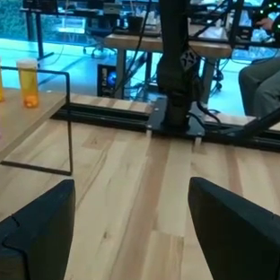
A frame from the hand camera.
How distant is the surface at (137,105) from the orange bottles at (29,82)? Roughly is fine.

47 cm

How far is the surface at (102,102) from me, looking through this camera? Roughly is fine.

81 cm

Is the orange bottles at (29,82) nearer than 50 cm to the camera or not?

yes

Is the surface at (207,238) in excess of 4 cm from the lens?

yes

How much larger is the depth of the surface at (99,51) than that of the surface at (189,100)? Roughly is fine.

343 cm

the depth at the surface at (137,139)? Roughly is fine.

64 cm

